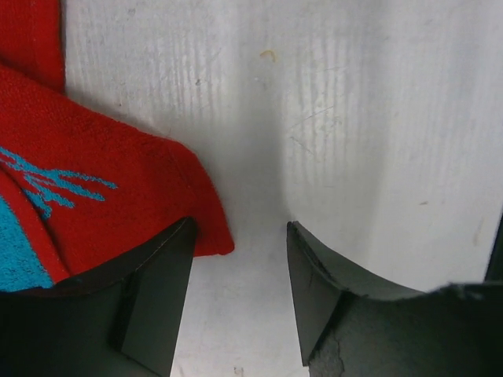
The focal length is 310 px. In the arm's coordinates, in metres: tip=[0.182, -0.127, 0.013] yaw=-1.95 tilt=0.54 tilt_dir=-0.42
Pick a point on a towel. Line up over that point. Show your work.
Towel: at (102, 197)
Spot straight below the gripper: (239, 224)
Gap right in the picture ≈ -0.063 m
Gap up in the picture ≈ 0.017 m
Picture right, in the arm's axes = (cos(yaw), sin(yaw)) = (cos(-1.95), sin(-1.95)) = (-0.370, -0.929)
Picture up, in the arm's axes = (-sin(yaw), cos(yaw)) = (0.929, -0.370)
Move = gap right × picture right + gap up × picture up = -0.063 × (-0.370, -0.929) + 0.017 × (0.929, -0.370) = (0.039, 0.052) m
Target = tip + move = (0.182, -0.127) + (0.039, 0.052) = (0.221, -0.075) m
Distance to move = √(0.039² + 0.052²) = 0.065 m
Lined up already (within 0.02 m)? 0.065 ≥ 0.02, so no
